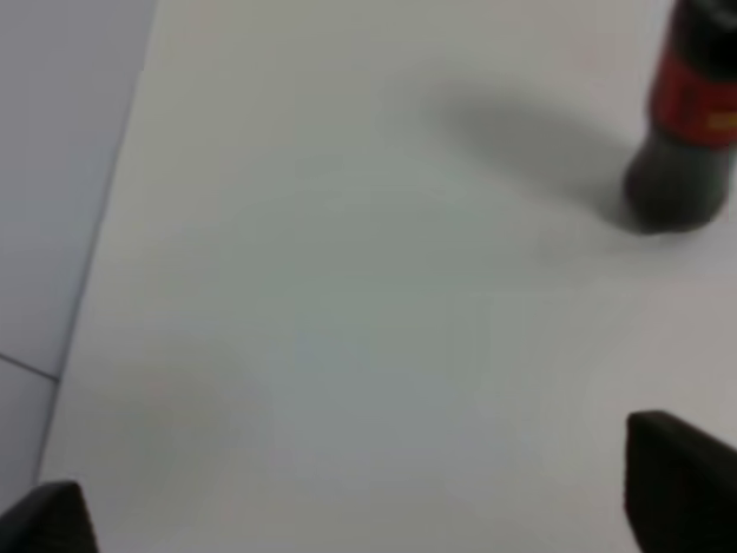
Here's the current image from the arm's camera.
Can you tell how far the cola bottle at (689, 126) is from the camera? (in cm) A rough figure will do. It's about 36cm away.
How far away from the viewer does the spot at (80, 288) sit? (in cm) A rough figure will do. About 54cm from the camera.
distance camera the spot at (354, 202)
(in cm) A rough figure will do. 51cm, roughly.
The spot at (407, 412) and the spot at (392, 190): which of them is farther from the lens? It's the spot at (392, 190).
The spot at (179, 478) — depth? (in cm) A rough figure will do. 45cm, roughly.
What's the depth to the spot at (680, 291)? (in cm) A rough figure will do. Maybe 43cm.
